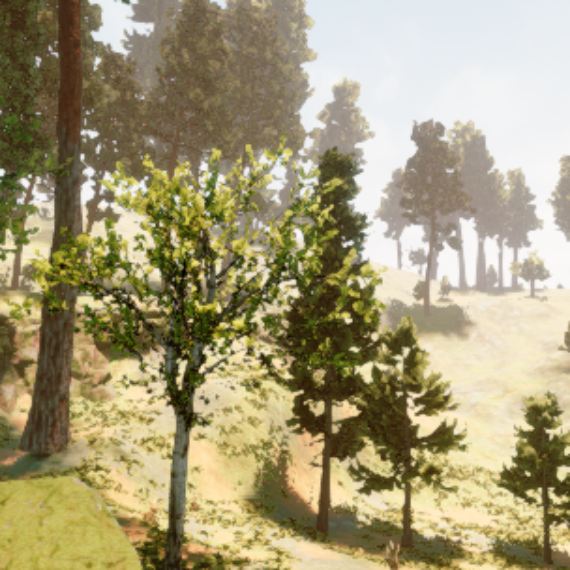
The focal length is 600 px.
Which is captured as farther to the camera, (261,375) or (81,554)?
(261,375)

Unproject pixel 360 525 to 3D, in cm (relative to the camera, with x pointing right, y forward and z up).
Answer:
(309, 2838, -1027)

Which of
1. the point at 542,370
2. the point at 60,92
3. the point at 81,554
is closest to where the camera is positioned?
the point at 81,554

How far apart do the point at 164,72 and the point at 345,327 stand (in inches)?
1380

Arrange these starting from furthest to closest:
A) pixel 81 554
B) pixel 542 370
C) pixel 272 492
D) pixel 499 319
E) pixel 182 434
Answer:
pixel 499 319 → pixel 542 370 → pixel 272 492 → pixel 182 434 → pixel 81 554

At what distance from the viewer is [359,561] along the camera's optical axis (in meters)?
21.8

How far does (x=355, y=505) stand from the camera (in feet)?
103

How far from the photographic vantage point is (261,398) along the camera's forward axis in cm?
3175

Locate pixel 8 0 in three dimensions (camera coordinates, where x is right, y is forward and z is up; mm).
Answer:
(-15204, 29788, 15566)

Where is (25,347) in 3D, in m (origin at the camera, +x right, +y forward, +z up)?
(-16.22, 36.56, -3.73)

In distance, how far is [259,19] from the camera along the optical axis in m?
65.5

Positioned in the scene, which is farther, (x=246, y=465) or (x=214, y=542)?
(x=246, y=465)

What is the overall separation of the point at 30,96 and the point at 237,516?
2471 cm

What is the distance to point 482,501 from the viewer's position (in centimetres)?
3346

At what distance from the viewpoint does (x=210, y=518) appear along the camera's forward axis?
24149mm

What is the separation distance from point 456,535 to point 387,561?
757 centimetres

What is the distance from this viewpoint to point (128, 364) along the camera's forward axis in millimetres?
39333

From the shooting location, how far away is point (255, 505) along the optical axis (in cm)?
2696

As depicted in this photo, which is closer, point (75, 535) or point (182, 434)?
point (75, 535)

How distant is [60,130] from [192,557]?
18.8 meters

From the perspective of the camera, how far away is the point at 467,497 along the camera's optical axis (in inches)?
1323

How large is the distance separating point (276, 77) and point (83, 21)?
25.7 metres

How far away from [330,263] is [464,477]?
15.9m
